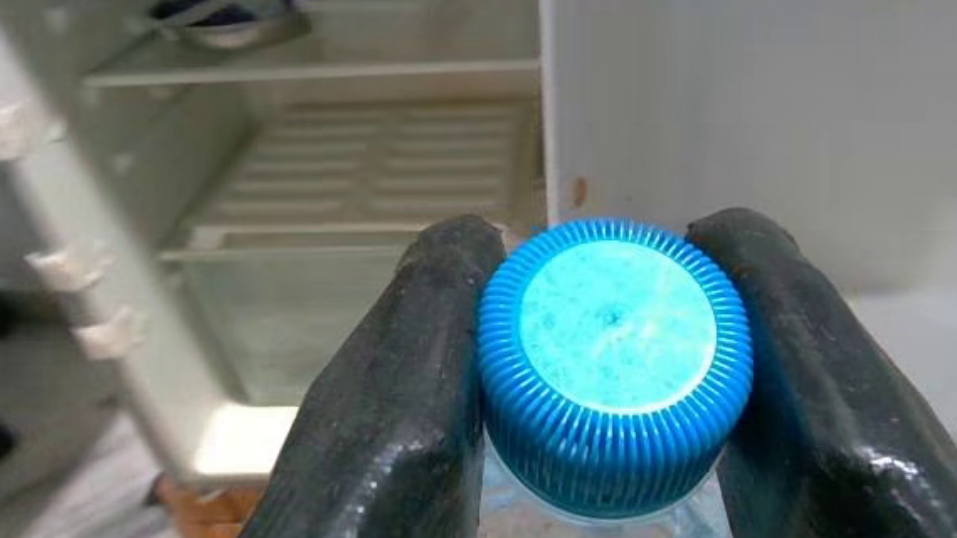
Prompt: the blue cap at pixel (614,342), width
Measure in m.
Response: It's about 0.028 metres across.

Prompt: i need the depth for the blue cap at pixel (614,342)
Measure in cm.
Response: Its depth is about 7.1 centimetres.

